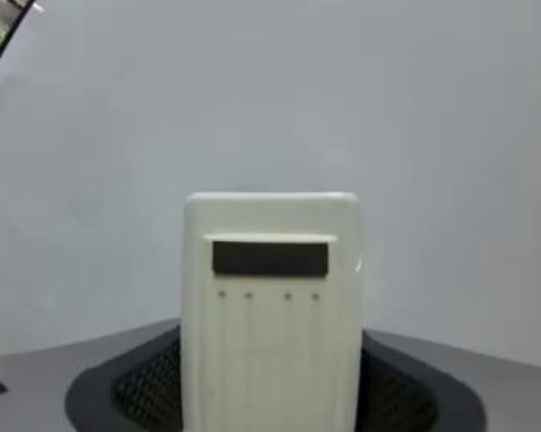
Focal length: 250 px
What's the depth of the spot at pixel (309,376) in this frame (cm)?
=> Approximately 6.9 centimetres.
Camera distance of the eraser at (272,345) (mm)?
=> It's 70 millimetres away.
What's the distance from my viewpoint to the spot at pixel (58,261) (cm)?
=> Maybe 12.4 centimetres.
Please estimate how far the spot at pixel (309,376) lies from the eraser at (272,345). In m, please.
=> Straight line: 0.016 metres.
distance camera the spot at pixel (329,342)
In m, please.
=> I'd say 0.070 metres.
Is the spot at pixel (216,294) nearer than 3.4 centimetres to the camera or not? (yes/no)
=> no
